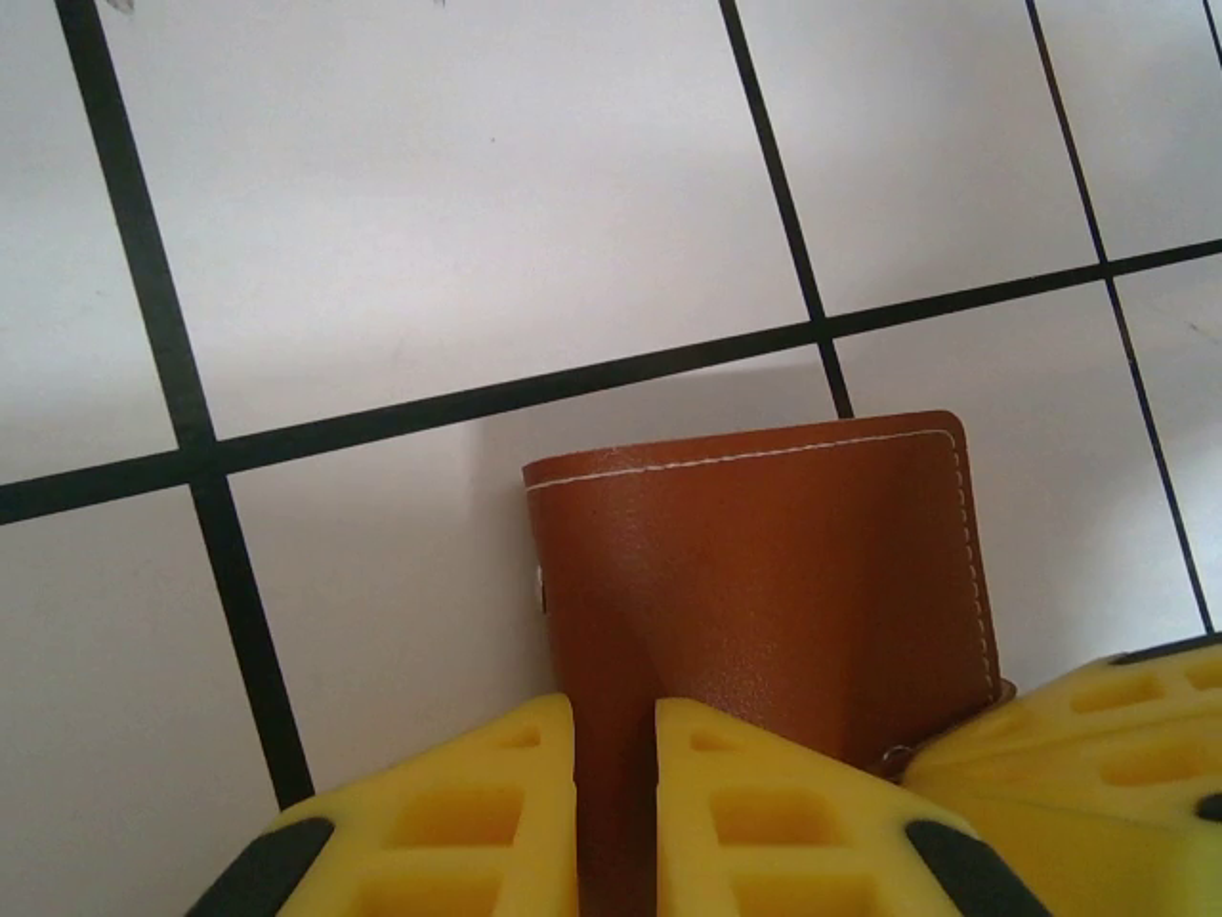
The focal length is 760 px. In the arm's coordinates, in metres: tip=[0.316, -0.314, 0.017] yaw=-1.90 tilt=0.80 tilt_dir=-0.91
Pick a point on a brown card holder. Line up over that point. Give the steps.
Brown card holder: pixel (783, 577)
Going straight down, the gripper lands at: (618, 738)
Offset right in the picture ≈ 0.021 m
Offset up in the picture ≈ 0.020 m
Picture right, in the arm's axes = (cos(yaw), sin(yaw)) = (cos(-1.90), sin(-1.90)) = (-0.323, -0.946)
Picture up, in the arm's axes = (-sin(yaw), cos(yaw)) = (0.946, -0.323)
Move = offset right · picture right + offset up · picture up = 0.021 · (-0.323, -0.946) + 0.020 · (0.946, -0.323) = (0.012, -0.026) m
Goal = tip + move = (0.316, -0.314) + (0.012, -0.026) = (0.328, -0.340) m
Length of the move = √(0.012² + (-0.026)²) = 0.029 m
Lined up to begin with (within 0.02 m)? 0.029 ≥ 0.02, so no
